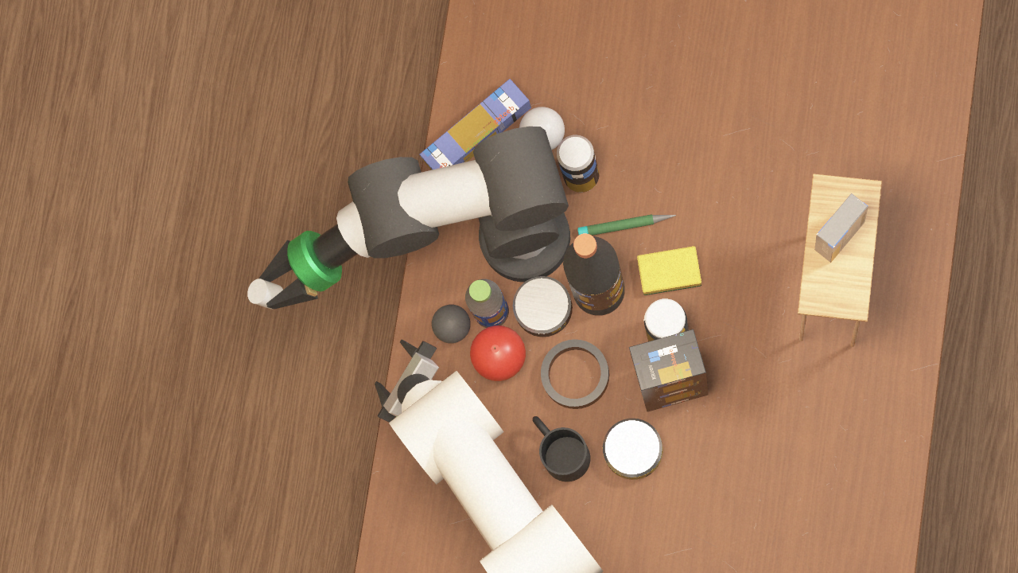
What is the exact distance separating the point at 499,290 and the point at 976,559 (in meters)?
1.109

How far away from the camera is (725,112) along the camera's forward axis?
135.65 inches

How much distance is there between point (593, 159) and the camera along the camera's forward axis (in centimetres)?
332.9

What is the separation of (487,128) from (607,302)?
32.6cm

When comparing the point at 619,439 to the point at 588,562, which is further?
the point at 619,439

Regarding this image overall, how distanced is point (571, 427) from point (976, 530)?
3.034 feet

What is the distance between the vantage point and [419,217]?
10.371 feet

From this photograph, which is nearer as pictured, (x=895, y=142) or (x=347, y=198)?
(x=895, y=142)

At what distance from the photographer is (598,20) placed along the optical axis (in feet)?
11.464

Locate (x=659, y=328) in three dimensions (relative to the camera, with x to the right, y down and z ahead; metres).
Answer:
(0.211, 0.058, 3.265)

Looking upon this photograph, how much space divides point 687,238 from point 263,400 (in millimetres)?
1020

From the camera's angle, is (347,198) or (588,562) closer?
(588,562)

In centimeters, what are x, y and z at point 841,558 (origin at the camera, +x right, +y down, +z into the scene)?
(46.9, 38.4, 329.6)

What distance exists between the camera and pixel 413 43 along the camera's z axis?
166.05 inches

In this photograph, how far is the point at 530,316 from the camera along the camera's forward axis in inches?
132.92

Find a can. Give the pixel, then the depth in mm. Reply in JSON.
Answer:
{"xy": [542, 306], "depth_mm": 3377}

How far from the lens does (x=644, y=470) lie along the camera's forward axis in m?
3.314

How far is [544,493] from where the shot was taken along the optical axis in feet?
11.014
